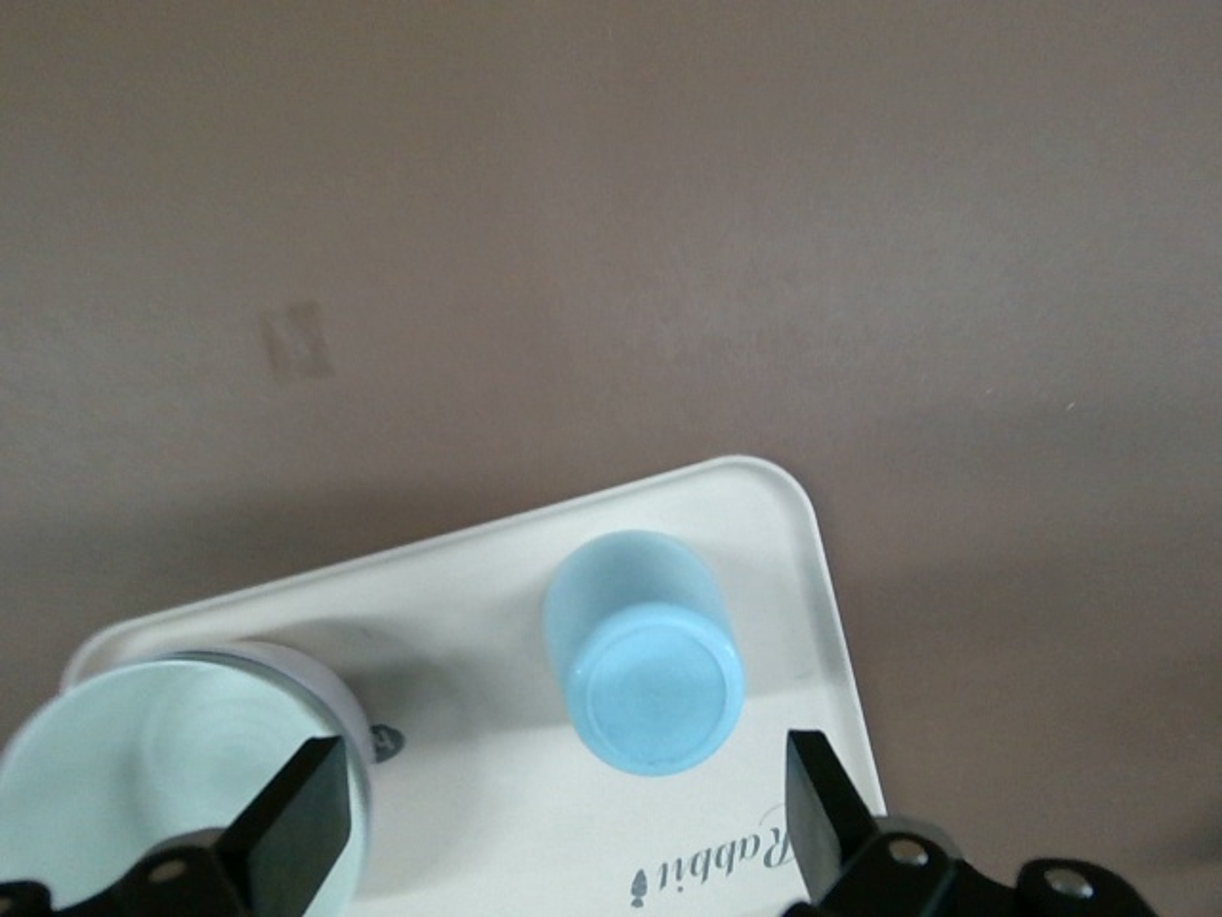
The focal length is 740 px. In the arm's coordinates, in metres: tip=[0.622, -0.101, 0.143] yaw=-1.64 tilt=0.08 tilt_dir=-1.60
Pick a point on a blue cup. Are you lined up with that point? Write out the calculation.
Blue cup: pixel (646, 667)
Going straight down, the gripper lands at: (567, 632)
Gap right in the image ≈ 0.025 m
Gap up in the image ≈ -0.007 m
Image right, in the arm's axes = (cos(yaw), sin(yaw)) = (cos(-1.64), sin(-1.64)) = (-0.069, -0.998)
Image up, in the arm's axes = (-sin(yaw), cos(yaw)) = (0.998, -0.069)
Move = gap right * image right + gap up * image up = 0.025 * (-0.069, -0.998) + (-0.007) * (0.998, -0.069) = (-0.009, -0.024) m
Target = tip + move = (0.622, -0.101) + (-0.009, -0.024) = (0.613, -0.125) m
Length of the move = sqrt((-0.009)^2 + (-0.024)^2) = 0.026 m
Lined up (within 0.02 m)? 0.026 >= 0.02, so no
